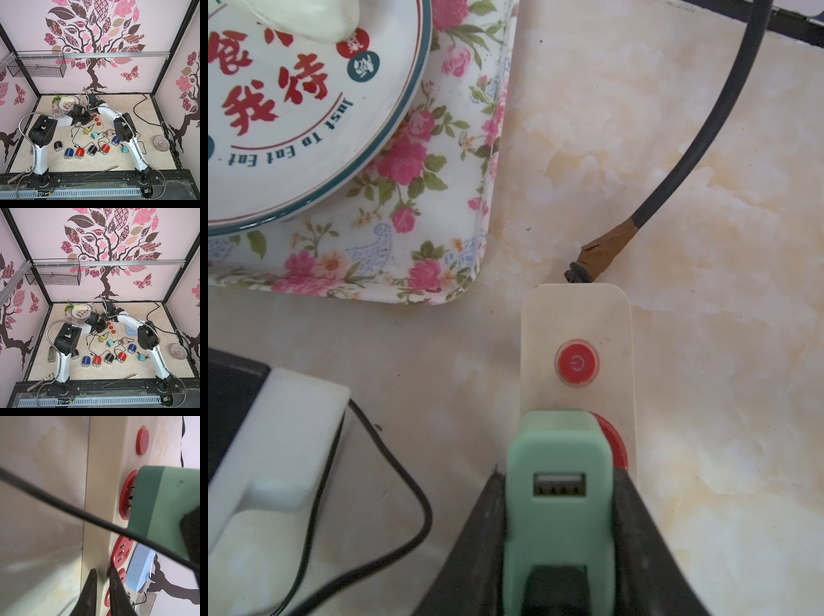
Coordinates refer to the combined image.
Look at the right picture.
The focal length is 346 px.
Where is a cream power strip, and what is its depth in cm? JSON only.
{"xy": [576, 315], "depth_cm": 14.3}
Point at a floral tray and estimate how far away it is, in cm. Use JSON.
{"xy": [421, 255], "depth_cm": 17.6}
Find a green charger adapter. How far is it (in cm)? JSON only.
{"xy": [559, 512], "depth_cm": 8.1}
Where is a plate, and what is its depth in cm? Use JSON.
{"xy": [357, 159], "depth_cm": 15.9}
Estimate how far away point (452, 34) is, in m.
0.198
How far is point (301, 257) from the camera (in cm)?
17.7
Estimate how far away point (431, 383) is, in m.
0.167
